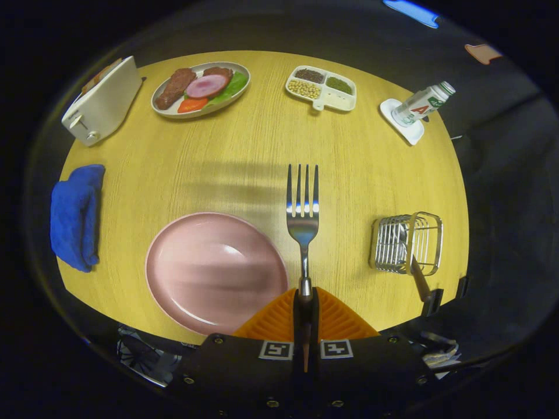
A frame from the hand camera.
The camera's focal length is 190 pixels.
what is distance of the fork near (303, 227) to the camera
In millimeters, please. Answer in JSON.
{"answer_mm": 134}
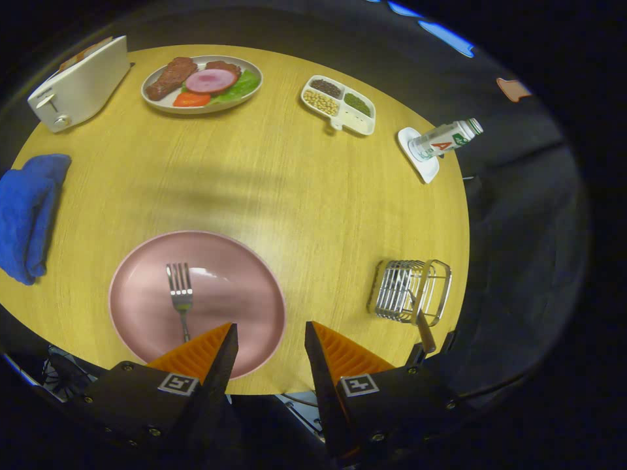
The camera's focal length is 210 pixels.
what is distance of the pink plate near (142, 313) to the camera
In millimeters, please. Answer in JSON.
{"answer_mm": 168}
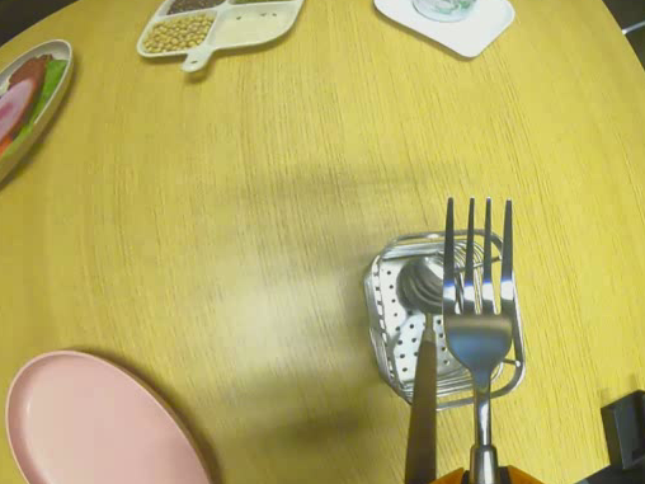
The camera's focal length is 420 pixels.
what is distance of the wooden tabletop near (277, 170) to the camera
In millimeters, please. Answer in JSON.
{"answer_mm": 332}
